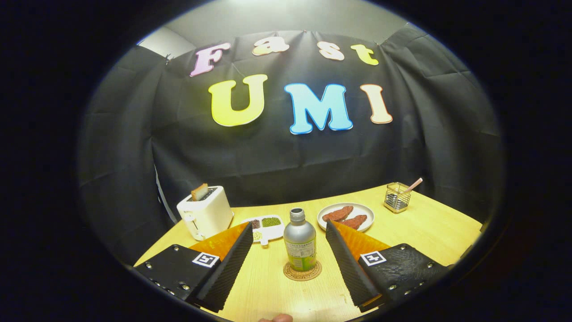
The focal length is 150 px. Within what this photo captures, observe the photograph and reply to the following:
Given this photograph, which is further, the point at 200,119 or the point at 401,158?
the point at 401,158

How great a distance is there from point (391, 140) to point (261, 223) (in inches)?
33.46

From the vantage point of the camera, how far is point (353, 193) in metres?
0.630

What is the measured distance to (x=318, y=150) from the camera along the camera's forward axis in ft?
2.224

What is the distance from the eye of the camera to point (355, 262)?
0.065m

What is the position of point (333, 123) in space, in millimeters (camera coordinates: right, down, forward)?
(211, -246, 670)

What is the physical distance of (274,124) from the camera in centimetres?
63.9

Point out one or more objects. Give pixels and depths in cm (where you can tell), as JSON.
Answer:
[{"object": "plate", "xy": [346, 215], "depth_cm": 43.7}, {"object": "glass cup", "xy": [397, 197]}, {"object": "wooden table", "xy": [429, 232]}, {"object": "silver bottle", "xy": [300, 242], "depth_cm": 20.0}, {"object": "small white divided dish", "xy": [267, 227], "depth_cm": 44.0}, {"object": "round cork coaster", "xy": [302, 275], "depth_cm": 22.6}]

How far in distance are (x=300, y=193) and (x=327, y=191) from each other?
14.2 centimetres

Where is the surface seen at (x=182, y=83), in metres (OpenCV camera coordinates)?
(-0.641, -0.569, 0.550)

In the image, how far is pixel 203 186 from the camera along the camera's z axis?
18.23 inches

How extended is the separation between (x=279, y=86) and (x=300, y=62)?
9.48 inches

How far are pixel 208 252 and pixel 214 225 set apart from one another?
36.1 centimetres

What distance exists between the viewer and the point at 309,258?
213mm

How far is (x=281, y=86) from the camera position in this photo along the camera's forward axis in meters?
0.620

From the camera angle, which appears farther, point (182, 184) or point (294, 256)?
point (182, 184)

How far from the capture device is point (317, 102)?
647 mm

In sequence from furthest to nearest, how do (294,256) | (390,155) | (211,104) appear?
1. (390,155)
2. (211,104)
3. (294,256)
